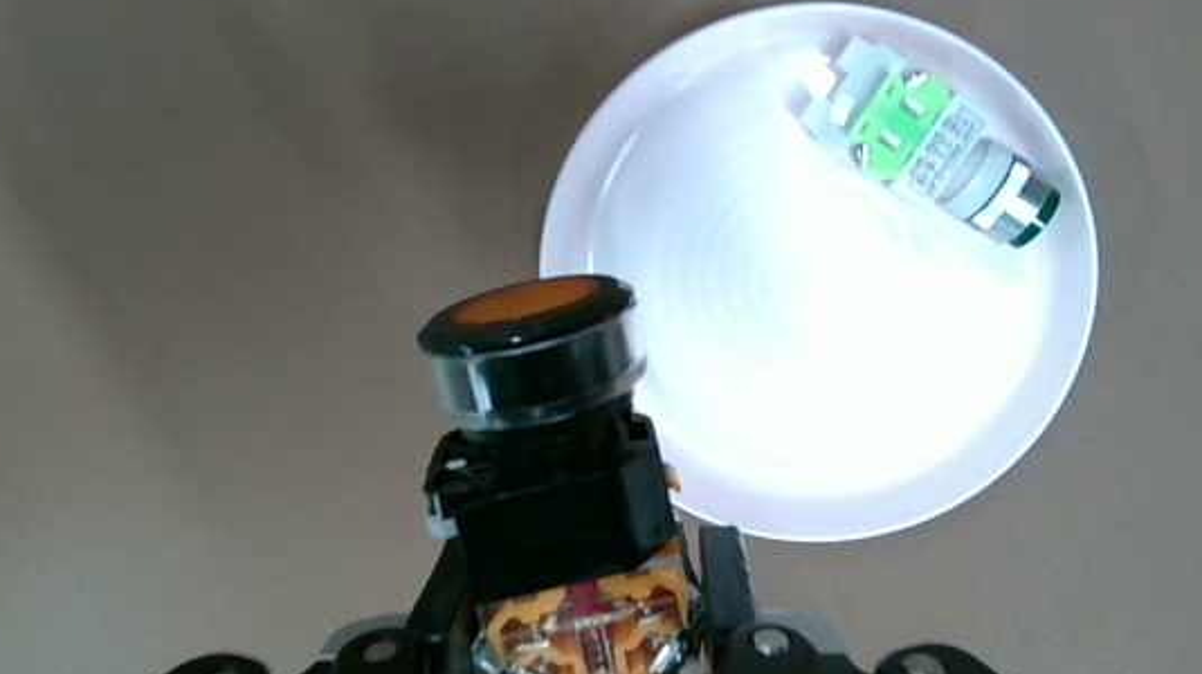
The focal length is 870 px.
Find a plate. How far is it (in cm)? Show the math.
Position in the image: (859, 358)
Edge pixels: (700, 30), (972, 496)
Span in pixels = √((972 - 700)² + (496 - 30)²) = 540 px
Real span ≈ 18.5 cm
Distance = focal length · real span / span in pixels = 870 · 18.5 / 540 = 29.8 cm
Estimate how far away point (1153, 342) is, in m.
0.302
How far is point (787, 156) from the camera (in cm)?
29.9
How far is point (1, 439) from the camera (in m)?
0.354
